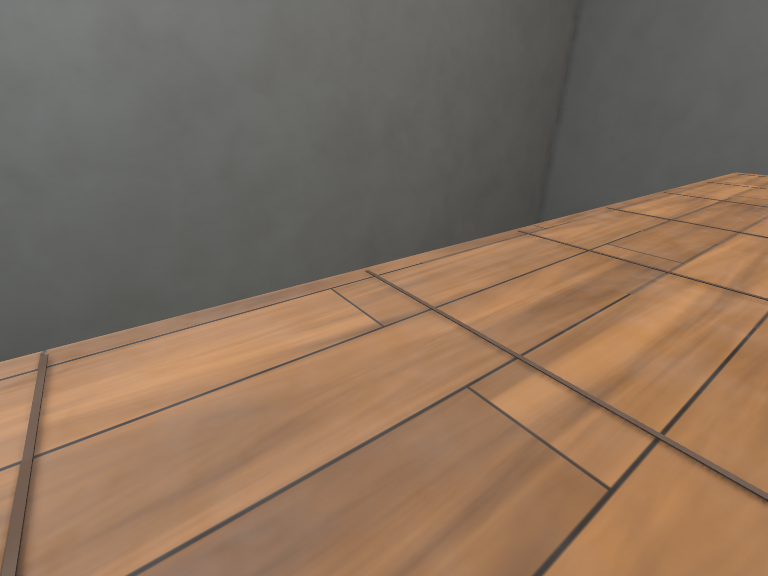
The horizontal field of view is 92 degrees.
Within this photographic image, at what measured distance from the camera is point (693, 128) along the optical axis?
2.31 metres

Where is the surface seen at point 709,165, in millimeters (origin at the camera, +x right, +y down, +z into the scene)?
(2025, -762, 2297)

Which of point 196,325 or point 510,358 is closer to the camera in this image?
point 510,358

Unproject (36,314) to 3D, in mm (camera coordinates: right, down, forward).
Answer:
(-1361, 104, 1446)

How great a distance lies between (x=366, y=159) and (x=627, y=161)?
194.1cm

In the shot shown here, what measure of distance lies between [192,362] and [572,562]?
24.3 cm

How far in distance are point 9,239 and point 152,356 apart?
160.3 centimetres

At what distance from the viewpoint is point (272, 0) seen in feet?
5.07

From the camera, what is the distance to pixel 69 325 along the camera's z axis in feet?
4.99

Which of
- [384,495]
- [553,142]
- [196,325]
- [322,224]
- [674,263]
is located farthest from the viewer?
[553,142]

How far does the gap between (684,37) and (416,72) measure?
1686 millimetres

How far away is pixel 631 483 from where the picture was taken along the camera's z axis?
0.577 ft

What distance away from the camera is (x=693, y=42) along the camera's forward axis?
222.0 centimetres

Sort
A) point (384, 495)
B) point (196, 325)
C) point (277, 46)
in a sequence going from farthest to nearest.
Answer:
point (277, 46)
point (196, 325)
point (384, 495)

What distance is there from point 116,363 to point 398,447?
0.672ft

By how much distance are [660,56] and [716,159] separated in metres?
0.75

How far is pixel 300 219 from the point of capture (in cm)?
196.5

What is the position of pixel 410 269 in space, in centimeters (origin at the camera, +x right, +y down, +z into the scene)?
(3.0, -2.1, 41.6)

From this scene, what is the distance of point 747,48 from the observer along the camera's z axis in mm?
2050

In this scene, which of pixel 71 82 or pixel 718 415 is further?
pixel 71 82

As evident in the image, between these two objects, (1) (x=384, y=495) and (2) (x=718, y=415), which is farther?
(2) (x=718, y=415)

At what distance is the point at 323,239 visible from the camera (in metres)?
2.09

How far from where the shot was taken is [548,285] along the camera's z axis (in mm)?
380
